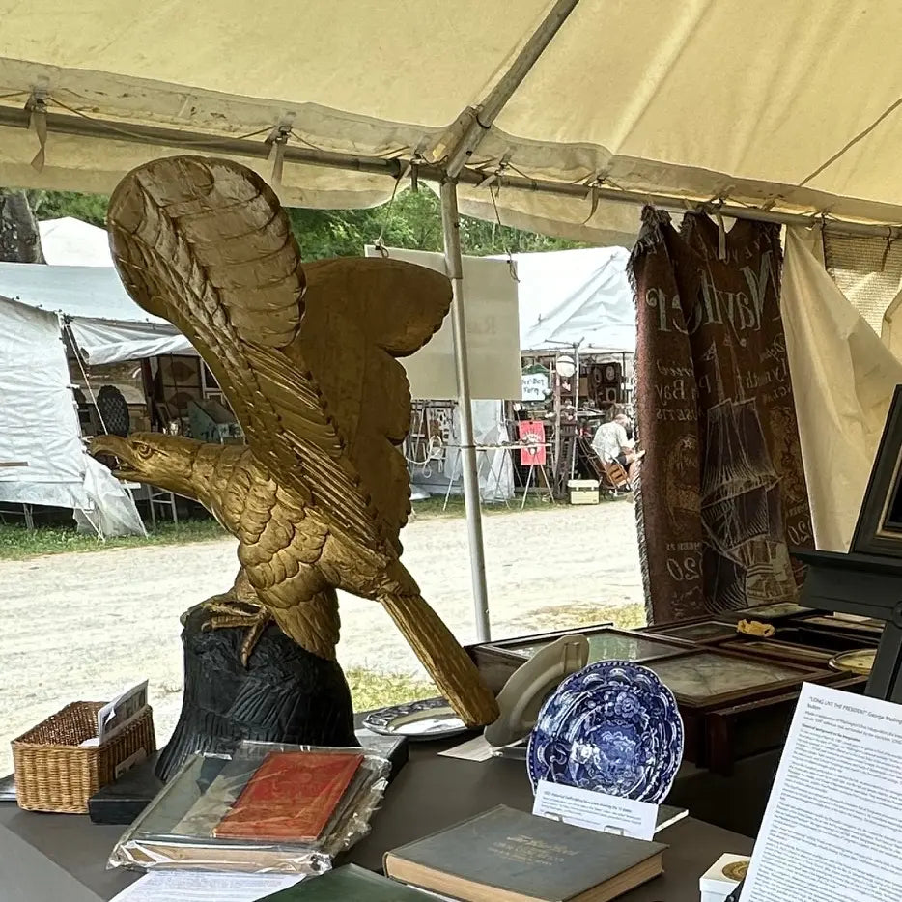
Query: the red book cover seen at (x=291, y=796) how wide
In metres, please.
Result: 0.13 m
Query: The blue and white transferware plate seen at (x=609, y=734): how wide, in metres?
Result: 0.21 m
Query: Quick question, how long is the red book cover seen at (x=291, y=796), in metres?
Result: 0.23 m
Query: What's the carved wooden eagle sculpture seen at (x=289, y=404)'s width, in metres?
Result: 0.53 m
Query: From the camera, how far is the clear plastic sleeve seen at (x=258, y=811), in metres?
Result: 2.11 m
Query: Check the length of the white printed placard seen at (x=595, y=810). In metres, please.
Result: 0.17 m
